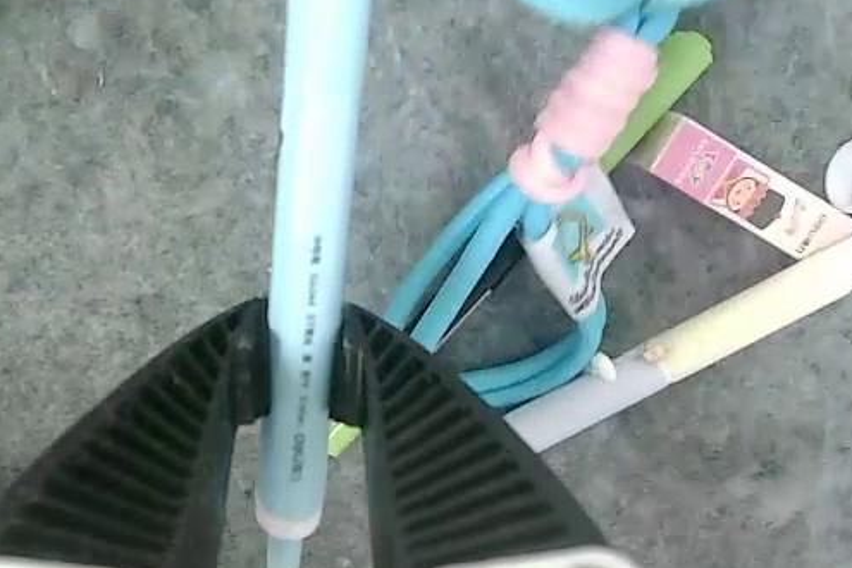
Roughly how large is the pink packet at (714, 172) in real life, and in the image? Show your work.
Actual span ≈ 5.5 cm
Opposite edges: (649, 133), (832, 243)
Span in pixels = √((832 − 649)² + (243 − 133)²) = 214 px
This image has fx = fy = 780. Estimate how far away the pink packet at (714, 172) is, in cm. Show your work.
Depth = focal length × actual span ÷ span in pixels = 780 × 5.5 ÷ 214 = 20.0 cm
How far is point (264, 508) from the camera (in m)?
0.14
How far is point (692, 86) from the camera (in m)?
0.20
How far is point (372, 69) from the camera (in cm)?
19.2
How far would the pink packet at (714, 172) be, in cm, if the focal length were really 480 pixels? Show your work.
Depth = focal length × actual span ÷ span in pixels = 480 × 5.5 ÷ 214 = 12.3 cm
